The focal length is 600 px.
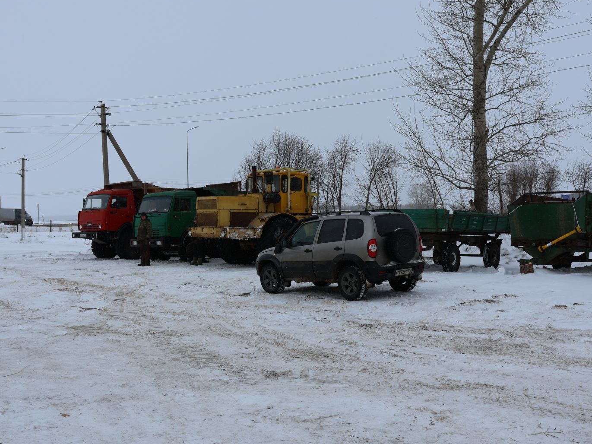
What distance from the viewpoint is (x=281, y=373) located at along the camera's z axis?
665 cm

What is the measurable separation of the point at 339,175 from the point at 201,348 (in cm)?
5463

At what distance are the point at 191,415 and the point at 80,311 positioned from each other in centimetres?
720

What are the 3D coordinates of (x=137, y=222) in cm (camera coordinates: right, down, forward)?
(-629, 1, 2369)

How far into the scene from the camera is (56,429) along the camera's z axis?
4.81 metres

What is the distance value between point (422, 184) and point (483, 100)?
13.9ft

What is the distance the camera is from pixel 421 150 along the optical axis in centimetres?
2146

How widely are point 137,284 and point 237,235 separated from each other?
4.31 meters

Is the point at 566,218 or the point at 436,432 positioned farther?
the point at 566,218

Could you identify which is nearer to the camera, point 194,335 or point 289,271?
point 194,335

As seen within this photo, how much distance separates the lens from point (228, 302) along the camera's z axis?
41.1 ft

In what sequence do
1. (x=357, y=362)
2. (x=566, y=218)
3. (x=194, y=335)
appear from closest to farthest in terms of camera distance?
(x=357, y=362) → (x=194, y=335) → (x=566, y=218)

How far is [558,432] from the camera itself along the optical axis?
4597 millimetres

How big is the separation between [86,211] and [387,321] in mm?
18619

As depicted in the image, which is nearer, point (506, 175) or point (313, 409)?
point (313, 409)

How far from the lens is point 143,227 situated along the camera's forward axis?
70.1ft

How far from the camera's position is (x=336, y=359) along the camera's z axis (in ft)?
23.9

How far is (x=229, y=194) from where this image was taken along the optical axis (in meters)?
22.4

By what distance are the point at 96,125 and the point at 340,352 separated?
36094mm

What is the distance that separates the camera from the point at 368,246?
1149 cm

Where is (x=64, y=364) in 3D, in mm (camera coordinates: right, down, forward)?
(-2765, 1708, 7092)

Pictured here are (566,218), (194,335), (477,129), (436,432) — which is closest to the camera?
(436,432)

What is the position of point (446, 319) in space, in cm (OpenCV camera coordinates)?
(254, 165, 1009)
